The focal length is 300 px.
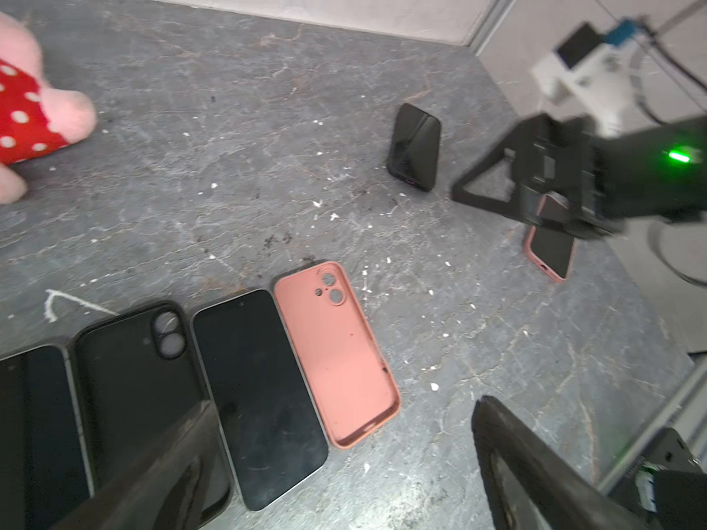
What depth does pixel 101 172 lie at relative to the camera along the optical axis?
0.273 meters

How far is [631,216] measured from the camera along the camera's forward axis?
20.5 centimetres

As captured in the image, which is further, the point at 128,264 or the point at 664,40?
the point at 664,40

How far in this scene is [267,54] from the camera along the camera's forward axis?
42.2 centimetres

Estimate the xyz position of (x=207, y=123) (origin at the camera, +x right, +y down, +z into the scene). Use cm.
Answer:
(-17.0, -15.4, 33.6)

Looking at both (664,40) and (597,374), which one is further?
(664,40)

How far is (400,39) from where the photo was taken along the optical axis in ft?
1.908

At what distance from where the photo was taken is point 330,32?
504 millimetres

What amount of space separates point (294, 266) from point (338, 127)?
0.709 feet

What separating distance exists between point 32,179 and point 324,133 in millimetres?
300

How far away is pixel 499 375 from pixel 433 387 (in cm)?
9.0

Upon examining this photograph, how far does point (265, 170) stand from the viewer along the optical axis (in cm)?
34.0

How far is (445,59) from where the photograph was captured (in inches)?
24.13

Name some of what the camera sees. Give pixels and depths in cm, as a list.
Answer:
- empty black case [139,376]: 22.2 cm
- bare black phone [257,394]: 24.6 cm
- empty pink case [335,353]: 28.4 cm

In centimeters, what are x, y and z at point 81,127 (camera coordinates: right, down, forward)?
(-23.4, -11.0, 24.5)

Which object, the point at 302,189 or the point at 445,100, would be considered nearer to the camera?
the point at 302,189

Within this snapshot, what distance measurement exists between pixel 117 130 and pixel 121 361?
8.66 inches

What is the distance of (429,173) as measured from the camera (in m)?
0.430
